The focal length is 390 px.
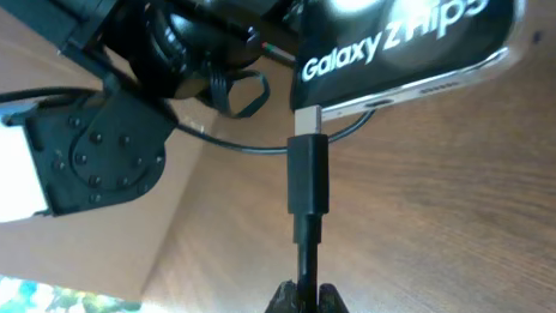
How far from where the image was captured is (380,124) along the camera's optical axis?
1.185ft

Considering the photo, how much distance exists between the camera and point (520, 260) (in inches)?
8.01

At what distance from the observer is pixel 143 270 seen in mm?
881

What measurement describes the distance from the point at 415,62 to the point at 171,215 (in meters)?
0.859

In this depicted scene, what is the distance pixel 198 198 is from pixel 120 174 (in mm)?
564

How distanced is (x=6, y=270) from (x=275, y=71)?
0.636 meters

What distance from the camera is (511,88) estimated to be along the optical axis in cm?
24.9

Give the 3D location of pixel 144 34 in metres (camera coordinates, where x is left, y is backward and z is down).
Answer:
(0.072, -0.219, -0.066)

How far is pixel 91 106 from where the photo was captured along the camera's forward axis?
8.64 inches

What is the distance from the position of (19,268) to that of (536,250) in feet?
2.902

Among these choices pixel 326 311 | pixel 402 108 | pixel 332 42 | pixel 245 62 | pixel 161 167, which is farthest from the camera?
pixel 402 108

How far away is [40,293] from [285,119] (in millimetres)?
2157

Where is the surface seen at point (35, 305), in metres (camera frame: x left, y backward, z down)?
(1.256, -2.131, 0.775)

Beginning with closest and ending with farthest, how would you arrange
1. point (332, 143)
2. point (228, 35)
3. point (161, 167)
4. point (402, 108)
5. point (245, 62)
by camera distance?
1. point (228, 35)
2. point (245, 62)
3. point (161, 167)
4. point (402, 108)
5. point (332, 143)

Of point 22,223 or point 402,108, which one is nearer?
point 402,108

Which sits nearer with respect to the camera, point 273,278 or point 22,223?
point 273,278

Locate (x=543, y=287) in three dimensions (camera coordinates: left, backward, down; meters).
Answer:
(-0.138, -0.188, 0.068)

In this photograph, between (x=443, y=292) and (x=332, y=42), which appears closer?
(x=332, y=42)

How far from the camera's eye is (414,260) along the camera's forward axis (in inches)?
10.58

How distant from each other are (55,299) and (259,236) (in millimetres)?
2140

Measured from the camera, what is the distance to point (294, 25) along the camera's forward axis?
15.6 centimetres

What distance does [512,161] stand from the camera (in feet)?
0.752

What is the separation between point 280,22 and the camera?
15.7 cm
